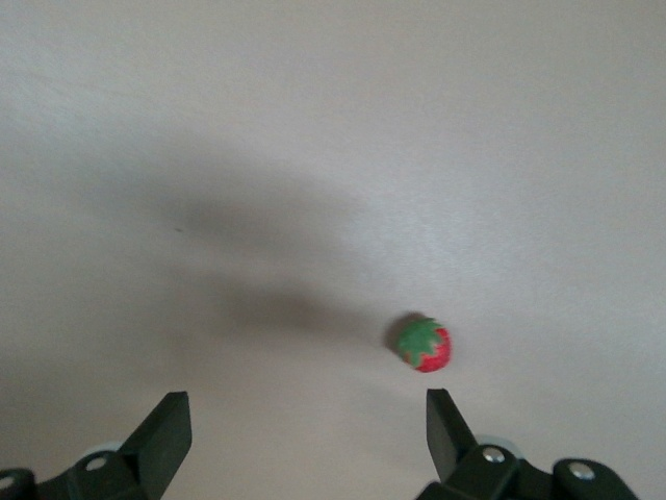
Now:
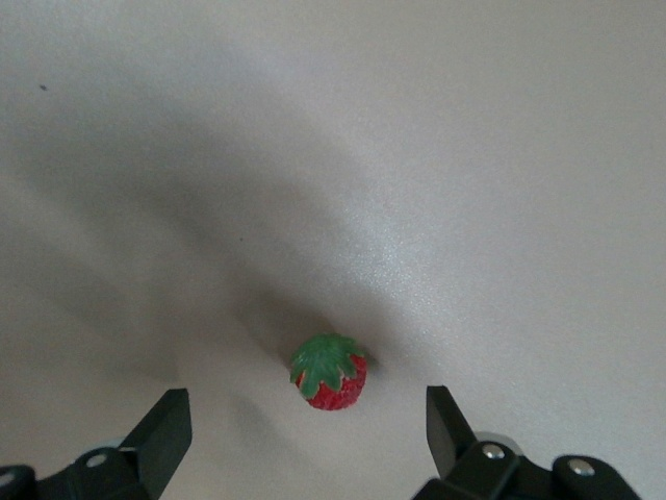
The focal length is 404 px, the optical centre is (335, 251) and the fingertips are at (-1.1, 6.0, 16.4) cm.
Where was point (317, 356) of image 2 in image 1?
[413, 338]
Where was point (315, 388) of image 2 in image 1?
[419, 359]
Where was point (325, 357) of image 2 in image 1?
[418, 337]
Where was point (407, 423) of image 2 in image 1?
[492, 365]
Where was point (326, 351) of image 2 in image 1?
[418, 332]
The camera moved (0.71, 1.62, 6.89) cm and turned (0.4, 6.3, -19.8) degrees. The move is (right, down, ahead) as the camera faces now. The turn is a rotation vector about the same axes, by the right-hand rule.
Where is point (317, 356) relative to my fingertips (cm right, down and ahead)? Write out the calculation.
Same point in image 1: (413, 338)
Lens distortion: small
Without the rotation = (413, 338) rotated by (-0.4, -6.3, 19.8) degrees = (335, 354)
Parallax in x = 335 - 317 = 18 px
Pixels from centre = 335 - 335 = 0 px
Depth = (focal length * move right - pixels from centre * move ahead) / parallax = (404 * 0.71 - 0 * 6.89) / 18 = (286.84 - 0) / 18 = 286.84 / 18 = 15.9 cm
Right of the camera = (x - centre x) * depth / focal length = (317 - 335) * 15.9 / 404 = -0.7 cm
Down from the camera = (y - centre y) * depth / focal length = (356 - 251) * 15.9 / 404 = 4.1 cm
Offset = (right, down, depth) - fingertips = (-0.7, 4.1, 15.9) - (-1.1, 6.0, 16.4) = (0.4, -1.9, -0.5) cm
Is that point where the fingertips would close? no
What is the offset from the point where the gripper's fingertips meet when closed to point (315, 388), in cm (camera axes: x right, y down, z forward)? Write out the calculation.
Same point in image 1: (419, 359)
Lens distortion: small
Without the rotation = (419, 359) rotated by (-0.4, -6.3, 19.8) degrees = (333, 375)
Parallax in x = 333 - 315 = 18 px
Pixels from centre = 333 - 335 = -2 px
Depth = (focal length * move right - pixels from centre * move ahead) / parallax = (404 * 0.71 - (-2) * 6.89) / 18 = (286.84 - (-13.78)) / 18 = 300.62 / 18 = 16.7 cm
Right of the camera = (x - centre x) * depth / focal length = (315 - 335) * 16.7 / 404 = -0.8 cm
Down from the camera = (y - centre y) * depth / focal length = (388 - 251) * 16.7 / 404 = 5.7 cm
Offset = (right, down, depth) - fingertips = (-0.8, 5.7, 16.7) - (-1.1, 6.0, 16.4) = (0.3, -0.3, 0.3) cm
Is that point where the fingertips would close? yes
